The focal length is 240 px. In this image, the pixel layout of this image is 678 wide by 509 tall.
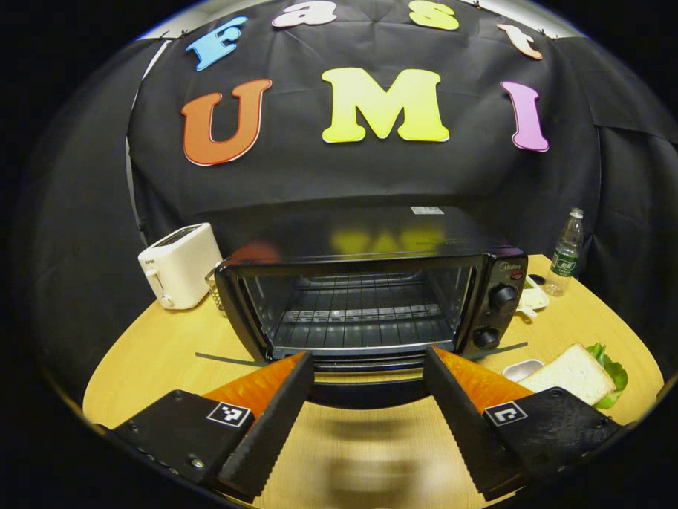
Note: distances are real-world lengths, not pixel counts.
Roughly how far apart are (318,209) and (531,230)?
0.71m

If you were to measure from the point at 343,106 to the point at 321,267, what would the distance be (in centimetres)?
57.6

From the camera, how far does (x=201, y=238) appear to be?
52.8 cm

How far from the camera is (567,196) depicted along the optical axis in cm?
53.3

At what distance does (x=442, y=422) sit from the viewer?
192mm

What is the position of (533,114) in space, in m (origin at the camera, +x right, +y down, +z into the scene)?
(0.600, -0.540, 0.432)

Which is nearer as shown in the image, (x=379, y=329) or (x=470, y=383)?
(x=470, y=383)

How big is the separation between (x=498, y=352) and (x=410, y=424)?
0.19 meters

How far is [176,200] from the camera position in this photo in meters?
0.63

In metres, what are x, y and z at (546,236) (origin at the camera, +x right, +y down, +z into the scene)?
(0.742, -0.083, 0.613)

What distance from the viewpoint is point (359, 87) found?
0.51 m

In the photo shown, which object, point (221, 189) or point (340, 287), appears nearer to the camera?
point (340, 287)

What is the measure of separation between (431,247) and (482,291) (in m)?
0.08

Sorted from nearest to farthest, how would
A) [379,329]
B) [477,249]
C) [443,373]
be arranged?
[443,373] → [477,249] → [379,329]

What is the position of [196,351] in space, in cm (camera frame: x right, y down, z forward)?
(-26.7, 19.2, 34.0)

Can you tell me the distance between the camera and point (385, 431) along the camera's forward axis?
19.8cm

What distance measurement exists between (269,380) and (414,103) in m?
0.73

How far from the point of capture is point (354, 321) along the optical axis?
1.126 ft

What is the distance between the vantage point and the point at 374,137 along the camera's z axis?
0.56m

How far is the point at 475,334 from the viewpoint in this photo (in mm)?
236

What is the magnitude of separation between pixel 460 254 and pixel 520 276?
8.4 cm

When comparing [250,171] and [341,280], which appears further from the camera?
[250,171]

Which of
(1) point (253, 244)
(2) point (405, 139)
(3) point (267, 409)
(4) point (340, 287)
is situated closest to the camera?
(3) point (267, 409)
